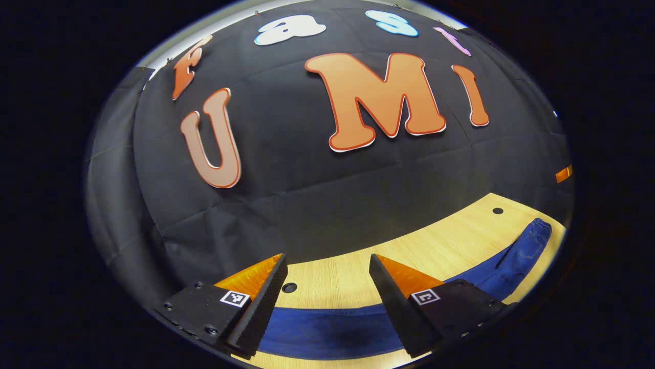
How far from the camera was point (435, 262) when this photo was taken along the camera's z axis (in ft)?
0.762

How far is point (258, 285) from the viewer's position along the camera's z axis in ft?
0.285

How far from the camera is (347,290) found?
0.238 metres

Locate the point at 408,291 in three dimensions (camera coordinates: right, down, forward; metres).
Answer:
(0.053, 0.076, 0.076)

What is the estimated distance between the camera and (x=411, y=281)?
0.087 meters

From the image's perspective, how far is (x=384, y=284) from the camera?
0.331 ft

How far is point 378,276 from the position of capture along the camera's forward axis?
0.384ft

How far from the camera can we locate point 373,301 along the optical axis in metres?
0.199

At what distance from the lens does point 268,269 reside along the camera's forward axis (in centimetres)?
11.3

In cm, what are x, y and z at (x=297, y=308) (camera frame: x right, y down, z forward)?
(-5.2, 24.5, 21.4)

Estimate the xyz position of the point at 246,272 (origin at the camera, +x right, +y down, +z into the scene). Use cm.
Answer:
(-6.2, 7.5, 10.1)

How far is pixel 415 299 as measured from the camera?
6.0 centimetres

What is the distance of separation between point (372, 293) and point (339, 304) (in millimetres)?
60

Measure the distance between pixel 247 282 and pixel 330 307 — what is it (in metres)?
0.202
